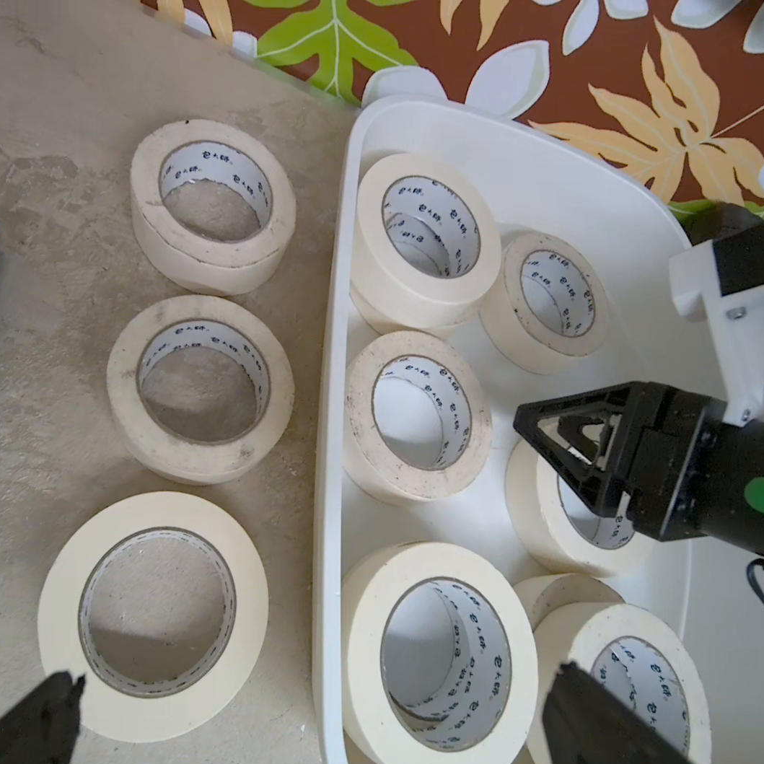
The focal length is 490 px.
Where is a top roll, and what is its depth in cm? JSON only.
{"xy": [426, 242], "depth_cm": 40.9}
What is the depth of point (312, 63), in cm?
46.7
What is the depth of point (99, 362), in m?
0.319
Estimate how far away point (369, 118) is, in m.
0.333
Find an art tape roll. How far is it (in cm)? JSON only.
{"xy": [133, 710], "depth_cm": 24.1}
